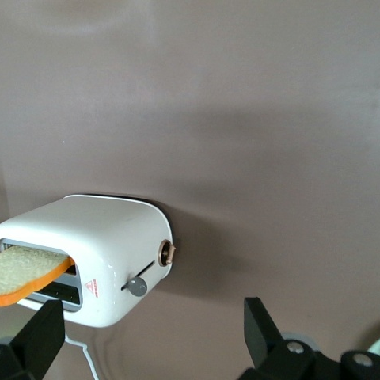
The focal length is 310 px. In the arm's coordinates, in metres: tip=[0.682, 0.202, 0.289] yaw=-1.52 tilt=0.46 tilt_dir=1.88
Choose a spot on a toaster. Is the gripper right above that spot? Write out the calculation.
Toaster: pixel (102, 238)
Spot straight below the gripper: (263, 182)
Offset right in the image ≈ -0.160 m
Offset up in the image ≈ -0.053 m
Image right, in the arm's axes = (cos(yaw), sin(yaw)) = (cos(-1.52), sin(-1.52)) = (0.051, -0.999)
Image up, in the arm's axes = (-sin(yaw), cos(yaw)) = (0.999, 0.051)
Move = offset right × image right + offset up × image up = -0.160 × (0.051, -0.999) + (-0.053) × (0.999, 0.051) = (-0.061, 0.157) m
Target = tip + move = (0.682, 0.202) + (-0.061, 0.157) = (0.621, 0.359) m
Length of the move = √((-0.061)² + 0.157²) = 0.168 m
Lined up (within 0.02 m)? 0.168 ≥ 0.02, so no
